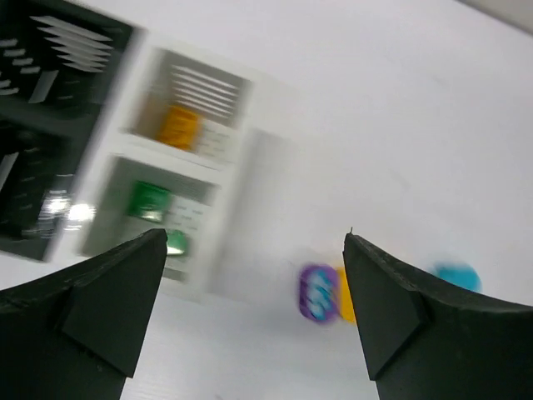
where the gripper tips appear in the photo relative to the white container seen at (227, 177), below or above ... below
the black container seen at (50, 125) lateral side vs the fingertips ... left
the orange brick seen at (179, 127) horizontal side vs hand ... left
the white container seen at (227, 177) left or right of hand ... left
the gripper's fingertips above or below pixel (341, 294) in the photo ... above
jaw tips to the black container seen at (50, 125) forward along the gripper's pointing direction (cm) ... 10.2
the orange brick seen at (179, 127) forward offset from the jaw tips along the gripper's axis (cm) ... 18.9
